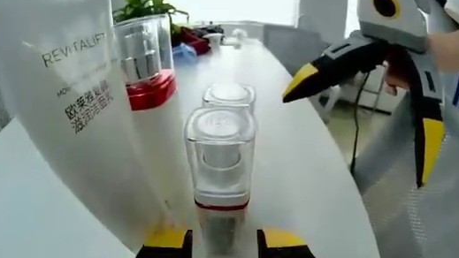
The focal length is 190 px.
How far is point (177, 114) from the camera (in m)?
0.111
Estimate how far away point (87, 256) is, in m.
0.127
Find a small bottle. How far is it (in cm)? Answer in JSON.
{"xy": [219, 133], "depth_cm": 6.8}
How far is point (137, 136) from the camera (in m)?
0.085
